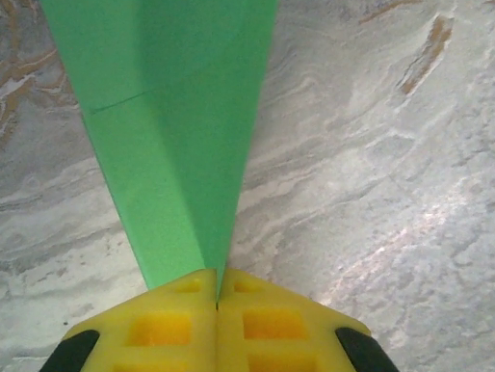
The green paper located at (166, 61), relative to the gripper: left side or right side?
Left
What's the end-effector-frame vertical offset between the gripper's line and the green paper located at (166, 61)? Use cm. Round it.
Up by 5 centimetres
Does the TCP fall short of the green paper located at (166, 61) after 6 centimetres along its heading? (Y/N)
N
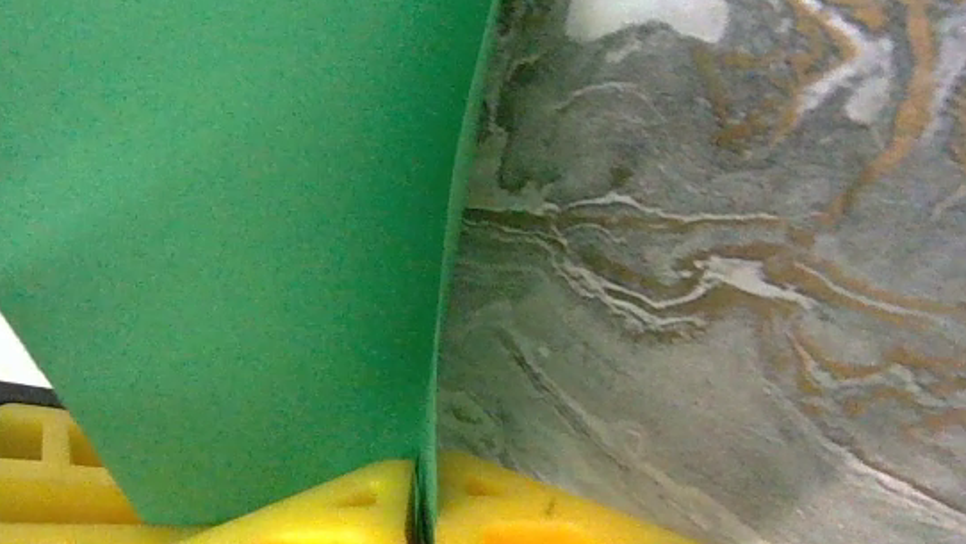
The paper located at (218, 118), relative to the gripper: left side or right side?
Left
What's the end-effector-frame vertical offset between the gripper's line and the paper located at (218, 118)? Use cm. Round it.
Up by 5 centimetres
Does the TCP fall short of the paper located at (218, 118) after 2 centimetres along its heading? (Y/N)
N
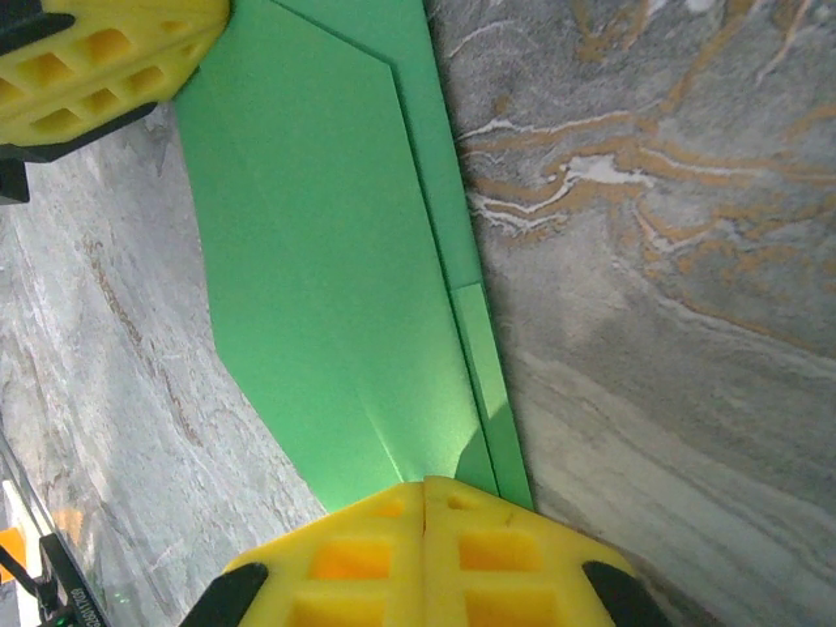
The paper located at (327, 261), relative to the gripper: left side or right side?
Left
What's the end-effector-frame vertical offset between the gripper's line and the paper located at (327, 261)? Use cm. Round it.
Up by 4 centimetres
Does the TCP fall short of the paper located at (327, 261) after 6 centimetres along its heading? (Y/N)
N
